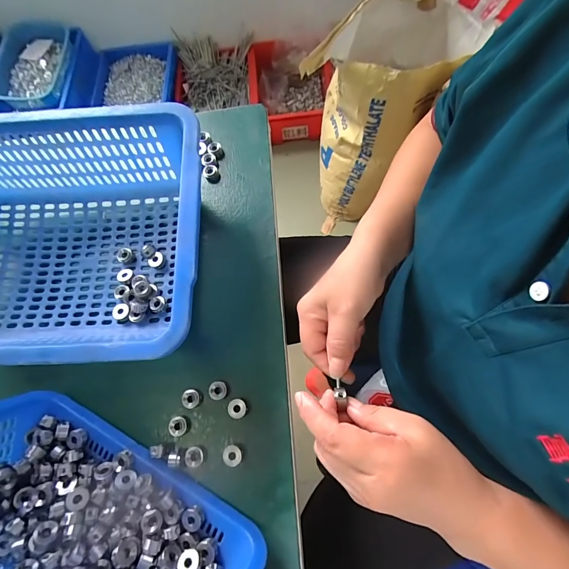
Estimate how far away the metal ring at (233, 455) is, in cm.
35.1
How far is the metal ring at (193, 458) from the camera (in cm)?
36.2
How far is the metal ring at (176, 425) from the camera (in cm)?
37.0
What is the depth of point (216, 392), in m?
0.366
